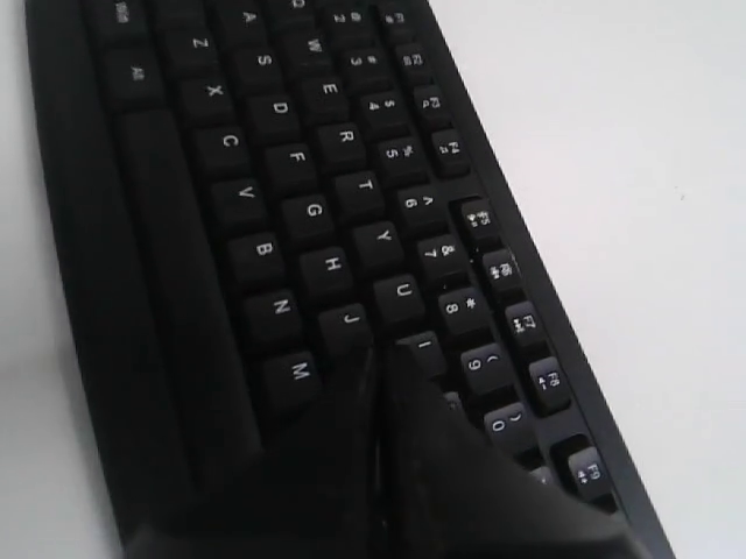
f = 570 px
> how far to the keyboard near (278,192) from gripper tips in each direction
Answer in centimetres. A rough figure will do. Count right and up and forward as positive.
-3, 3, 8
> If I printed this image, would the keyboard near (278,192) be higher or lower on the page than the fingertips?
higher
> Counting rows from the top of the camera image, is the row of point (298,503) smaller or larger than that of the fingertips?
larger
